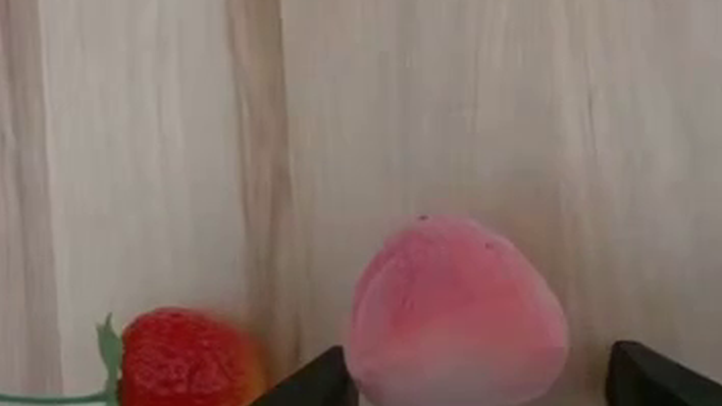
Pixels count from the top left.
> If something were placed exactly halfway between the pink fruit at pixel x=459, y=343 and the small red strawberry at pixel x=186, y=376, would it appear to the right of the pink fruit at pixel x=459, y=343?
No
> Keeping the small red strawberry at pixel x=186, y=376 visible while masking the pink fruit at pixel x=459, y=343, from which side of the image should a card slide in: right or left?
Right
